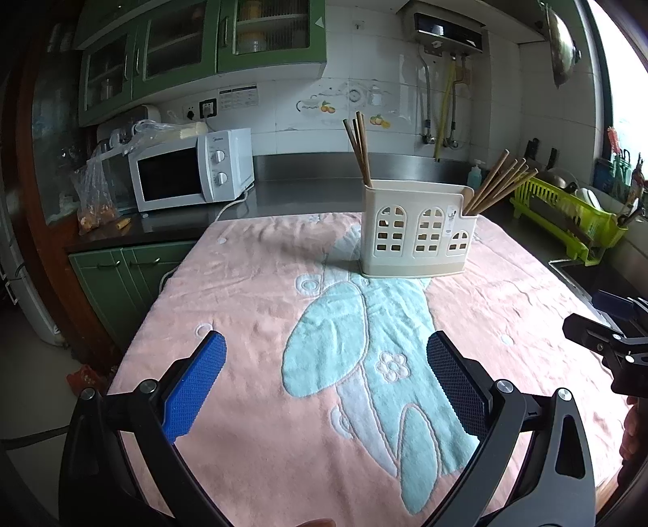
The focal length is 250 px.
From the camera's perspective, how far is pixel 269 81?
0.875 meters

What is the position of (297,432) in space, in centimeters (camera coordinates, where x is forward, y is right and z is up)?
(18.7, -2.6, -15.4)

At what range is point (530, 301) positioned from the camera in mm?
321

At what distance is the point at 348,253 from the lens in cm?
46.7

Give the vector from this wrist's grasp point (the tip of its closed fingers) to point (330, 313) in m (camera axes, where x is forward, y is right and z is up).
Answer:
(0.194, 0.005, -0.033)

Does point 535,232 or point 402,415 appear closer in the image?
point 402,415

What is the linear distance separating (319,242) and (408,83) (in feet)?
3.212

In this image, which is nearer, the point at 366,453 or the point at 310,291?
the point at 366,453

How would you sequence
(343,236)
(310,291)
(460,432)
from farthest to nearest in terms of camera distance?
(343,236) > (310,291) > (460,432)

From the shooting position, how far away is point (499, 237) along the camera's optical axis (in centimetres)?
53.7

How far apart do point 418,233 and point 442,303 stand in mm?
111

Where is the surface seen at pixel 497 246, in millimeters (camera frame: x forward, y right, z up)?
(492, 405, 37)

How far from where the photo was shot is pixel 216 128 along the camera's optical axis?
0.954m

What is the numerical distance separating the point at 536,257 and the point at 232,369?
713 mm

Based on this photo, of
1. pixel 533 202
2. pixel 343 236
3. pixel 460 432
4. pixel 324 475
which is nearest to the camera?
pixel 324 475

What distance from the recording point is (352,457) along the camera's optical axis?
0.544 ft

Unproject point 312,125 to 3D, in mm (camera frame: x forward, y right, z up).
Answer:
(1008, -62, 613)

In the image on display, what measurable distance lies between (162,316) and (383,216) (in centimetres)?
35.7

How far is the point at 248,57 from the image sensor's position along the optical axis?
1.901 ft

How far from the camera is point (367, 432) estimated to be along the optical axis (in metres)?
0.188

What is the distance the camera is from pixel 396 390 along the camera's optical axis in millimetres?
226

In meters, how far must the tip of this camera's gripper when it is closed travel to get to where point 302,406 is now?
0.134

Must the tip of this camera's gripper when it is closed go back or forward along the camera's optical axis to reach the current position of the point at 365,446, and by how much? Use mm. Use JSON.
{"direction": "forward", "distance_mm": 44}

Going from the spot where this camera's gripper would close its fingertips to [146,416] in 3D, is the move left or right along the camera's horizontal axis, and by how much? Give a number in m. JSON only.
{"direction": "left", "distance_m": 0.052}

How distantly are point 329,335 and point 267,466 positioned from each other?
0.169 m

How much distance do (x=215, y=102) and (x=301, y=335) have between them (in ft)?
3.676

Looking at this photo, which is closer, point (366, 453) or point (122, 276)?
point (366, 453)
